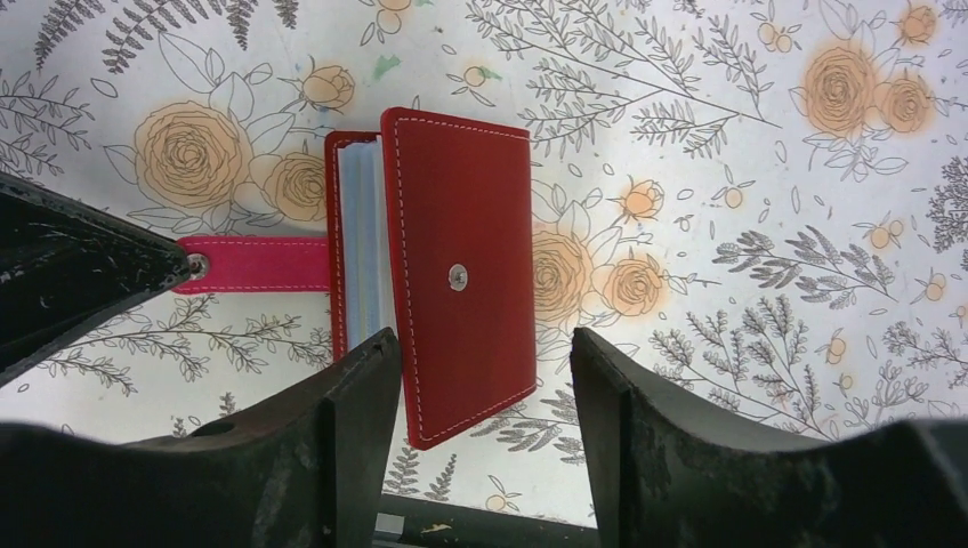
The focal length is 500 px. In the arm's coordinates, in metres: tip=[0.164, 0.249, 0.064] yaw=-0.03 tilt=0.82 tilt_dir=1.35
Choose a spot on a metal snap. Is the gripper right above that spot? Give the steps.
Metal snap: at (458, 273)
Where the gripper would land: (479, 333)
Gap right in the picture ≈ -0.007 m
Gap up in the picture ≈ 0.020 m
Picture right, in the arm's axes = (cos(yaw), sin(yaw)) = (cos(-0.03), sin(-0.03)) = (1.000, -0.030)
Picture up, in the arm's axes = (-sin(yaw), cos(yaw)) = (0.030, 1.000)
Move = gap right × picture right + gap up × picture up = -0.007 × (1.000, -0.030) + 0.020 × (0.030, 1.000) = (-0.006, 0.020) m
New position = tip + move = (0.164, 0.249) + (-0.006, 0.020) = (0.158, 0.269) m
Distance to move = √((-0.006)² + 0.020²) = 0.021 m
Lined up (within 0.02 m)? 0.021 ≥ 0.02, so no
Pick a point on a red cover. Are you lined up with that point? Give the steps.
Red cover: at (454, 159)
Where the gripper would land: (479, 333)
Gap right in the picture ≈ -0.008 m
Gap up in the picture ≈ 0.056 m
Picture right, in the arm's axes = (cos(yaw), sin(yaw)) = (cos(-0.03), sin(-0.03)) = (1.000, -0.030)
Picture up, in the arm's axes = (-sin(yaw), cos(yaw)) = (0.030, 1.000)
Move = gap right × picture right + gap up × picture up = -0.008 × (1.000, -0.030) + 0.056 × (0.030, 1.000) = (-0.006, 0.056) m
New position = tip + move = (0.164, 0.249) + (-0.006, 0.056) = (0.158, 0.305) m
Distance to move = √((-0.006)² + 0.056²) = 0.056 m
Lined up (within 0.02 m)? 0.056 ≥ 0.02, so no
